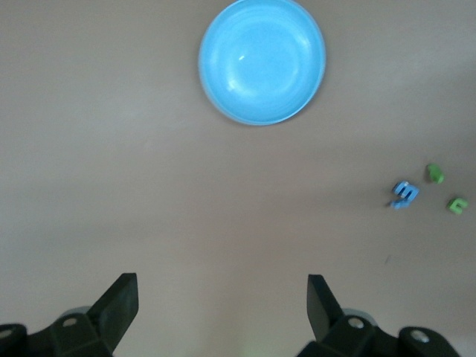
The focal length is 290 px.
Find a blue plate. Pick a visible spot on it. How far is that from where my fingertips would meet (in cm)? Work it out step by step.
Where the fingertips would meet: pixel (222, 290), depth ≈ 16.4 cm
Blue plate: pixel (262, 59), depth ≈ 48.1 cm
Ahead = object depth - fingertip depth = 48.1 - 16.4 = 31.7 cm
Right of the fingertips ≈ 4.7 cm
Down from the fingertips ≈ -26.7 cm
Total distance = √(ahead² + right² + down²) = √(31.7² + 4.7² + (-26.7)²) = 41.7 cm
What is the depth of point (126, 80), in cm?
50.9
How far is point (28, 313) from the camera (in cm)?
61.6
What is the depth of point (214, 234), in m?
0.554
